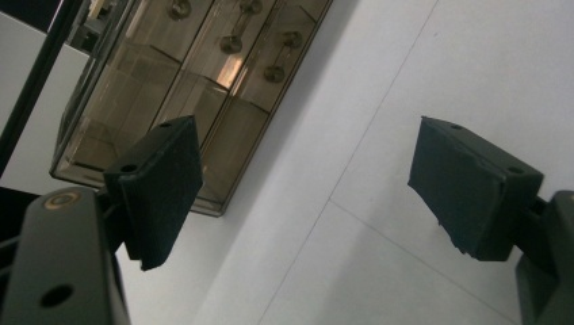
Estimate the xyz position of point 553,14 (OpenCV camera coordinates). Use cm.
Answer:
(9.7, -5.4, 10.7)

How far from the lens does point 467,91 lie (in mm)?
119

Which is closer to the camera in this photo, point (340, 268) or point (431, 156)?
point (431, 156)

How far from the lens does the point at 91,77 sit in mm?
142

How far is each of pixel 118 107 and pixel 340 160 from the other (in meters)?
0.118

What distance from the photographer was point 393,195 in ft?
0.417

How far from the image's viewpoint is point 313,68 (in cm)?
19.3

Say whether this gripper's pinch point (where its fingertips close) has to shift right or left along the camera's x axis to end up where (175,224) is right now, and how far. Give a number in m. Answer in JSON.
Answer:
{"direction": "left", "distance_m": 0.038}

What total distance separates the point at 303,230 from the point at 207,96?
0.096 metres

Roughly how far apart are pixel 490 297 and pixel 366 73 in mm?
116

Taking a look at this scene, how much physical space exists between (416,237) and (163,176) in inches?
3.74

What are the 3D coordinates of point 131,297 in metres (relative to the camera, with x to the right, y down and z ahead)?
(-0.141, 0.122, 0.265)

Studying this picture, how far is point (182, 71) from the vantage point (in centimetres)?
16.3

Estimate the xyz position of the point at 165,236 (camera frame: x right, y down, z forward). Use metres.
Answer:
(-0.034, 0.020, 0.081)

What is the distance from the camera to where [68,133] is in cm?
14.2

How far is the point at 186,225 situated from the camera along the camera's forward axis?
241mm

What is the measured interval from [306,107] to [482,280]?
0.127 meters

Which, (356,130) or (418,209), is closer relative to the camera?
(418,209)

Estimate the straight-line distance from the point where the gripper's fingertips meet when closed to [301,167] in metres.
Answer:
0.064

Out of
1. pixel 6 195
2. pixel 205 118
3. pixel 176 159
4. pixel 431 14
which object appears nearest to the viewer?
pixel 176 159

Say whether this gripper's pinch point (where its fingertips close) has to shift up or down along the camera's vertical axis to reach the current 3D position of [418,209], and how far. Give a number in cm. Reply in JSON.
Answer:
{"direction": "down", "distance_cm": 2.3}

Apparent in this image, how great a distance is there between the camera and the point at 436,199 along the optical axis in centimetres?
9.1

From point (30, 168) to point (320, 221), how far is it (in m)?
1.457

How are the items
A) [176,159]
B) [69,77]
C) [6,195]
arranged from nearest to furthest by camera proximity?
[176,159] < [6,195] < [69,77]

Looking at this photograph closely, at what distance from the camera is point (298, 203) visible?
6.45 inches

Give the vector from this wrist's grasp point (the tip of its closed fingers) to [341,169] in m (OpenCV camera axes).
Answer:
(0.023, 0.008, 0.043)

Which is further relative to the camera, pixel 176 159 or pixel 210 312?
pixel 210 312
